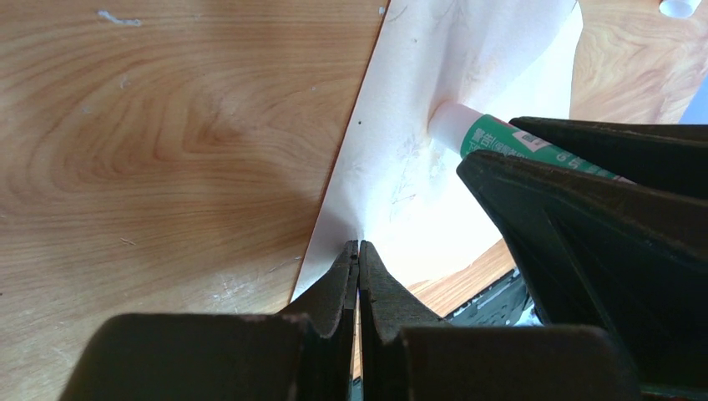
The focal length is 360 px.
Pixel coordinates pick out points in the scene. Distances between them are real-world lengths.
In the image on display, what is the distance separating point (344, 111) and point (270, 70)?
0.029 m

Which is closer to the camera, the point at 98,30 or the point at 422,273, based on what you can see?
the point at 98,30

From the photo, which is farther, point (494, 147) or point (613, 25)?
point (613, 25)

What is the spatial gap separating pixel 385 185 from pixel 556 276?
0.069 meters

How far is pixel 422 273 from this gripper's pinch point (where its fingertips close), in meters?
0.074

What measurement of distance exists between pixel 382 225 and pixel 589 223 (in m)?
0.083

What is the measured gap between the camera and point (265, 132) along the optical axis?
0.334 feet

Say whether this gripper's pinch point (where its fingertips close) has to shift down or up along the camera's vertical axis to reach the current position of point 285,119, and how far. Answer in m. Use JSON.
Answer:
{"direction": "up", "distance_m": 0.042}

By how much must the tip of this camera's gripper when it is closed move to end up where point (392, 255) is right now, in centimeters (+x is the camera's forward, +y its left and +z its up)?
(2.8, -1.7, -0.8)

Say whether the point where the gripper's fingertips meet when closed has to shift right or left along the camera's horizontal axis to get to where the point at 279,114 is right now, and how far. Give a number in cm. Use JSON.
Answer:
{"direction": "left", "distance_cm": 2.2}

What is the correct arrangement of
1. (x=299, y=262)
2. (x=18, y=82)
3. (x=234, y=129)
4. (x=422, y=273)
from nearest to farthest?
(x=18, y=82) → (x=234, y=129) → (x=299, y=262) → (x=422, y=273)

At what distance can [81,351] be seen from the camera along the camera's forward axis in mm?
98

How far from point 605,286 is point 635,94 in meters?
0.304

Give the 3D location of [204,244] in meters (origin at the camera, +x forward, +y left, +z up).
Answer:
(0.107, 0.046, -0.012)

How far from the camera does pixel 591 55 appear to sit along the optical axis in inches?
8.50

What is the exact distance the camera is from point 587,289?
0.100m

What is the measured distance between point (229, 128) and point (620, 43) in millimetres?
266

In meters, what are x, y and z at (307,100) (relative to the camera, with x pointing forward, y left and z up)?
(0.106, 0.015, 0.030)

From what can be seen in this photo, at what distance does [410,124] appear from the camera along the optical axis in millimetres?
139

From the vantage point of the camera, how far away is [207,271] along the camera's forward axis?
0.112 m

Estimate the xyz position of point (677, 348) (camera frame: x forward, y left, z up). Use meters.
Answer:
(0.089, -0.079, -0.036)

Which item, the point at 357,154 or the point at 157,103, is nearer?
the point at 157,103

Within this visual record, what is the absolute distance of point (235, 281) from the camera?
0.122m

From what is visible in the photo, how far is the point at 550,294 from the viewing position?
0.117 meters

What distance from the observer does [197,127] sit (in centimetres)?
8.9

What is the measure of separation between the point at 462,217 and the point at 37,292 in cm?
18.3

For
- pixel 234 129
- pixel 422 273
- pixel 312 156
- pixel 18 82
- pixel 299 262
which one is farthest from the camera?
pixel 422 273
